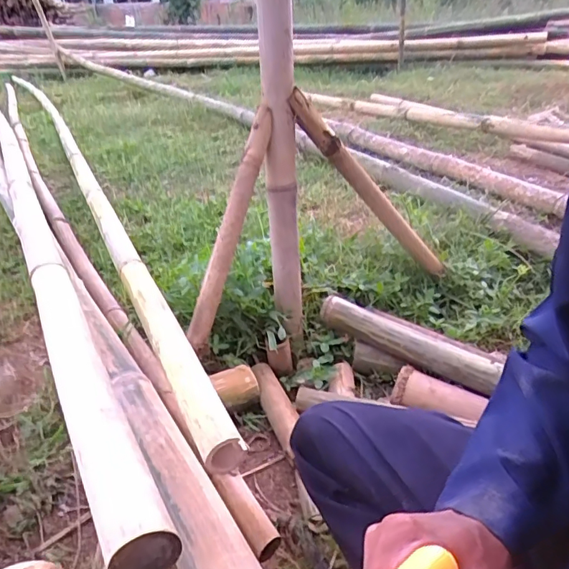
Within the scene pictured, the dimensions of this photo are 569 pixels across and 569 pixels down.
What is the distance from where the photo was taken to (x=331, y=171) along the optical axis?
167.2 cm

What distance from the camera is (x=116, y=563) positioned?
413mm

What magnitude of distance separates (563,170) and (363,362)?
1215 mm

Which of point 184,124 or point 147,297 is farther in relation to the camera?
point 184,124

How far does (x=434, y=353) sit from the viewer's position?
894 mm

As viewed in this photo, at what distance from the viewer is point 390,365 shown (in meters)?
0.952

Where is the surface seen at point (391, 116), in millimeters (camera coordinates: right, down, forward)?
(481, -754, 2162)

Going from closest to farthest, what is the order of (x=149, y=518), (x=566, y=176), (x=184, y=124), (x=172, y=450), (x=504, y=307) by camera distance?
(x=149, y=518)
(x=172, y=450)
(x=504, y=307)
(x=566, y=176)
(x=184, y=124)

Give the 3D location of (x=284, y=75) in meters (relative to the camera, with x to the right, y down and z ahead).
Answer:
(-0.001, -0.339, 0.782)

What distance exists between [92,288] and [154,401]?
1.347ft

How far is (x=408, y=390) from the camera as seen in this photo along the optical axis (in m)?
0.877

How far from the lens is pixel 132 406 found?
72.3cm

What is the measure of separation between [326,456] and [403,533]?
0.293 metres

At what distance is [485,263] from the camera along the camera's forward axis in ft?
3.740

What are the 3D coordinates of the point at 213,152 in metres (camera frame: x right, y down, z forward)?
(-0.278, -0.514, 1.888)

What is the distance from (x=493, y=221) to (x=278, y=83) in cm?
80.3

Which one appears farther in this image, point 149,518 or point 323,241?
point 323,241

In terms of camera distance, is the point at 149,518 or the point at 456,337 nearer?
the point at 149,518

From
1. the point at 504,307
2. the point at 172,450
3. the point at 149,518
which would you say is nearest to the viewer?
the point at 149,518

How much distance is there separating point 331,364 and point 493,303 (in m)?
0.421

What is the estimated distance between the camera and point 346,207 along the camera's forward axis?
1.499 m

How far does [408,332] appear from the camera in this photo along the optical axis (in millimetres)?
933

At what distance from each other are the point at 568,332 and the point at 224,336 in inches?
28.56
